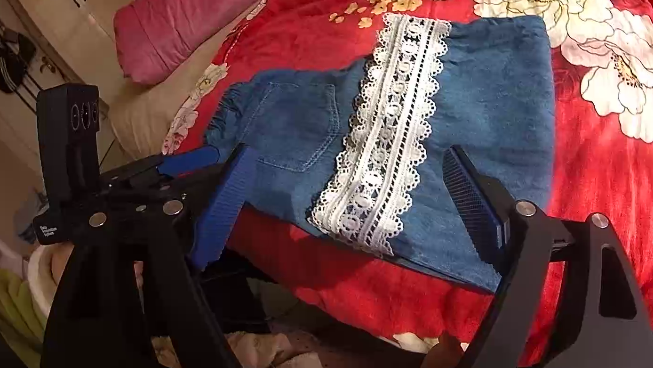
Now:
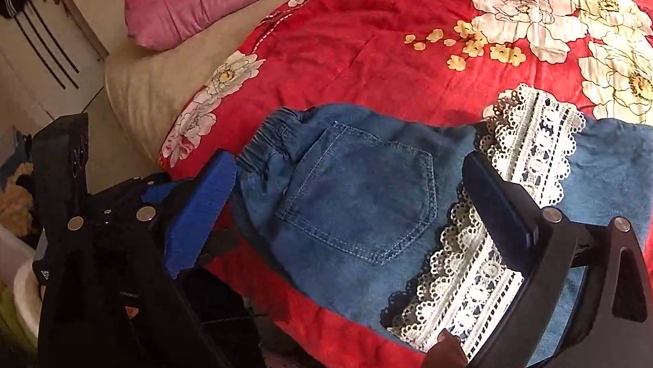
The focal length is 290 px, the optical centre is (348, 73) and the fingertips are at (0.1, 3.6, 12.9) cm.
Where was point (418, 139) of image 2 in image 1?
[325, 78]
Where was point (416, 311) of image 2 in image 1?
[321, 196]
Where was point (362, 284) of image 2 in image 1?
[290, 189]
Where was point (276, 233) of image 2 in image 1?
[231, 165]
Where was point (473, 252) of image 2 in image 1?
[362, 143]
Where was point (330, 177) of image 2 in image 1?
[266, 118]
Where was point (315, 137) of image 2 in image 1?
[255, 94]
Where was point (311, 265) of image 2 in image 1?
[252, 180]
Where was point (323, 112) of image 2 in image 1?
[260, 76]
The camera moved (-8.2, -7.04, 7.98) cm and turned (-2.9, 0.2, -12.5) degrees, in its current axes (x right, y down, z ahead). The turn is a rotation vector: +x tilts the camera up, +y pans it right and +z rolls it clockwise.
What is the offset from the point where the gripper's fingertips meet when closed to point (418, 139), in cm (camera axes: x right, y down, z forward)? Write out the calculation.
Match in image 1: (325, 78)
Lens distortion: small
Corrected for the turn = (325, 78) rotated by (2.9, -0.2, 12.5) degrees = (325, 58)
Disparity in x = 325 - 418 = -93 px
Pixels from centre = 325 - 348 = -23 px
Depth = (focal length * move right - pixels from centre * move ahead) / disparity = (290 * (-8.2) - (-23) * 7.98) / (-93) = (-2378 - (-183.54)) / (-93) = -2194.46 / (-93) = 23.6 cm
Right of the camera ~ 5.9 cm
Down from the camera ~ 5.6 cm
From the fingertips = (right, down, depth) - fingertips = (5.9, 5.6, 23.6) - (0.1, 3.6, 12.9) = (5.8, 2.0, 10.7) cm
Between the fingers? no
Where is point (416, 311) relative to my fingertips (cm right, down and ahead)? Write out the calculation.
Match in image 1: (321, 196)
Lens distortion: too large to triangulate
Estimated depth ~ 13.1 cm
Right of the camera ~ 4.2 cm
Down from the camera ~ 14.8 cm
From the fingertips = (right, down, depth) - fingertips = (4.2, 14.8, 13.1) - (0.1, 3.6, 12.9) = (4.1, 11.2, 0.2) cm
Between the fingers? no
